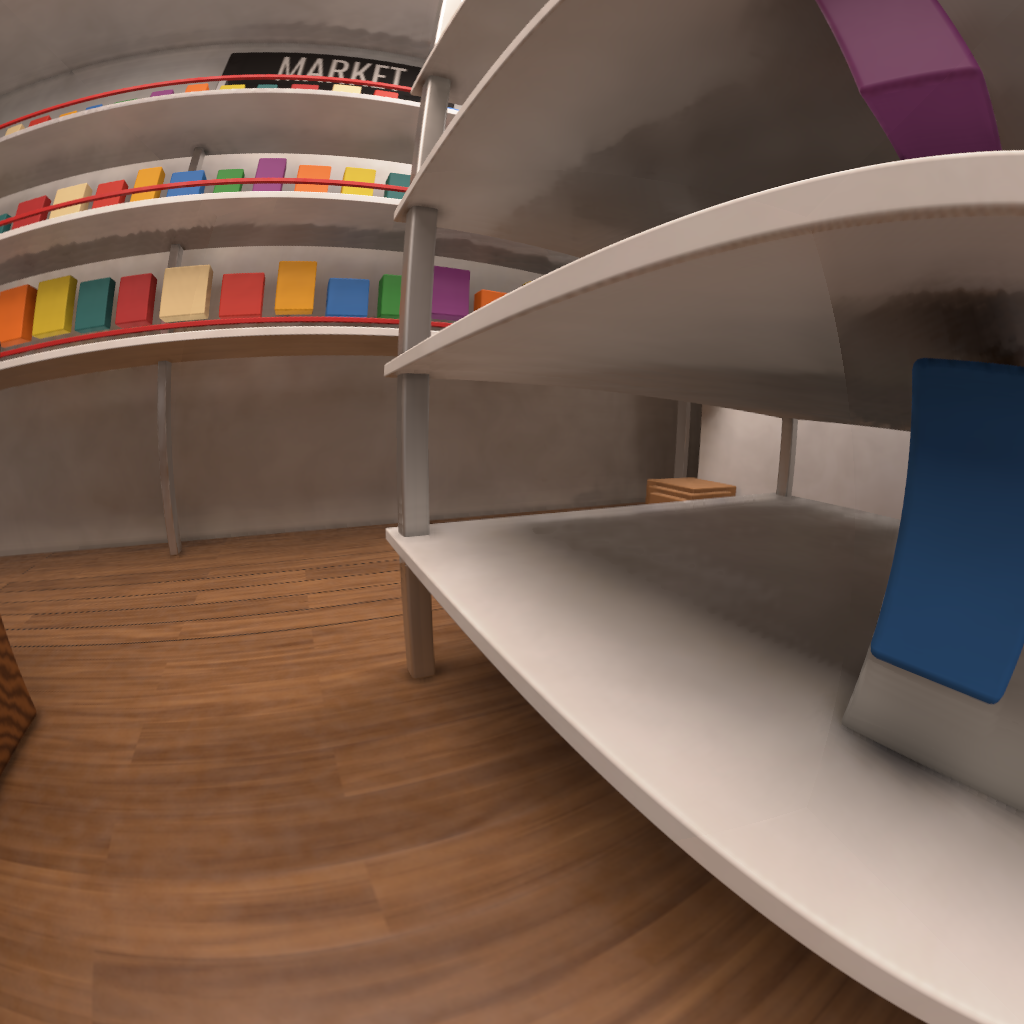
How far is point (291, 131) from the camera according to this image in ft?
4.551

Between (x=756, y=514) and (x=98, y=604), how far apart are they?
92.89 inches

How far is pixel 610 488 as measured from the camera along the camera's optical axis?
3.258 meters

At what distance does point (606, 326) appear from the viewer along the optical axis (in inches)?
15.37

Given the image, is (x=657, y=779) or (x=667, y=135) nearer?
(x=657, y=779)

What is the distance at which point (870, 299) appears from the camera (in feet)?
0.608

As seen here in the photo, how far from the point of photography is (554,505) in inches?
119.87

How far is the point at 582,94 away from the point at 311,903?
1159 mm

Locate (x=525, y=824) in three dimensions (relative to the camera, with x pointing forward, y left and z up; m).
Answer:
(0.570, -0.021, -0.496)

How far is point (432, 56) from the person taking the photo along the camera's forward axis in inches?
23.51

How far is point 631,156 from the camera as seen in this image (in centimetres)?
54.4

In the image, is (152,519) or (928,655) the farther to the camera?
(152,519)

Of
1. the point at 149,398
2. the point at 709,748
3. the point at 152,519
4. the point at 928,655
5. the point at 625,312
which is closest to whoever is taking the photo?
the point at 928,655

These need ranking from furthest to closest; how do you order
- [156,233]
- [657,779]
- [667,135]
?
[156,233] → [667,135] → [657,779]

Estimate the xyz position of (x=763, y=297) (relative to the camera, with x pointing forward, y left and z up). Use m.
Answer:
(0.238, -0.171, 0.146)

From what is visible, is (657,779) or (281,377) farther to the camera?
(281,377)

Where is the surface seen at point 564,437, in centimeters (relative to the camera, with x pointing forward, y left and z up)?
(297.5, -36.3, 51.5)

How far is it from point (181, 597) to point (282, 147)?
2256 mm

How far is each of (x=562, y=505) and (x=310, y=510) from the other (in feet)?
5.549

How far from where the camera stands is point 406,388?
839 millimetres

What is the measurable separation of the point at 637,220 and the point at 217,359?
2.148m

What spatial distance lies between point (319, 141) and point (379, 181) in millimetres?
533

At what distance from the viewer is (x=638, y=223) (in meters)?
0.808
